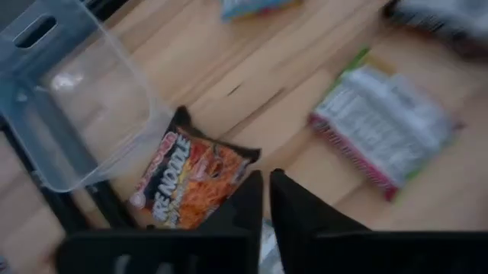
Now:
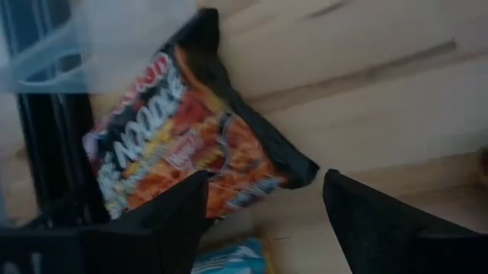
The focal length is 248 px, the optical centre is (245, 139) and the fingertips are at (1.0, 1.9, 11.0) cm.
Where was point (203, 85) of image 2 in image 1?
[198, 138]
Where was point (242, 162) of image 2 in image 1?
[230, 161]
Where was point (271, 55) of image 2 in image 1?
[219, 115]
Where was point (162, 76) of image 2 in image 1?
[174, 142]
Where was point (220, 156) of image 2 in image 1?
[218, 163]
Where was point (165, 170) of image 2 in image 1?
[194, 184]
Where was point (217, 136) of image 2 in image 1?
[214, 155]
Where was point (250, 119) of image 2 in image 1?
[225, 143]
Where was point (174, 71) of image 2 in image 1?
[181, 137]
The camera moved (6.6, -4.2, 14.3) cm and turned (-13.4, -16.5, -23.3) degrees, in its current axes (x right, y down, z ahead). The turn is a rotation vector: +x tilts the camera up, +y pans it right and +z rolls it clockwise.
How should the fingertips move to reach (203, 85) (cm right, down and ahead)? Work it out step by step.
In image 1: (198, 138)
Lens distortion: small
With the camera's turn undone = (198, 138) rotated by (13.4, 16.5, 23.3) degrees = (284, 76)
Shift in x = 284 - 203 = 81 px
Pixels from centre = 284 - 245 = 39 px
Depth = (focal length × move right - pixels from centre × move ahead) / shift = (248 × 6.6 - 39 × 14.3) / 81 = (1636.8 - 557.7) / 81 = 1079.1 / 81 = 13.3 cm
Right of the camera = (x - centre x) × depth / focal length = (203 - 245) × 13.3 / 248 = -2.3 cm
Down from the camera = (y - centre y) × depth / focal length = (85 - 139) × 13.3 / 248 = -2.9 cm
Offset = (right, down, depth) - fingertips = (-2.3, -2.9, 13.3) - (1.0, 1.9, 11.0) = (-3.3, -4.8, 2.3) cm
Between the fingers? no
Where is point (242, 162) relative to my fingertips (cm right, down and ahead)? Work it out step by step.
In image 1: (230, 161)
Lens distortion: small
With the camera's turn undone = (230, 161) rotated by (13.4, 16.5, 23.3) degrees = (305, 111)
Shift in x = 305 - 242 = 63 px
Pixels from centre = 305 - 245 = 60 px
Depth = (focal length × move right - pixels from centre × move ahead) / shift = (248 × 6.6 - 60 × 14.3) / 63 = (1636.8 - 858) / 63 = 778.8 / 63 = 12.4 cm
Right of the camera = (x - centre x) × depth / focal length = (242 - 245) × 12.4 / 248 = -0.2 cm
Down from the camera = (y - centre y) × depth / focal length = (162 - 139) × 12.4 / 248 = 1.1 cm
Offset = (right, down, depth) - fingertips = (-0.2, 1.1, 12.4) - (1.0, 1.9, 11.0) = (-1.2, -0.8, 1.4) cm
Between the fingers? no
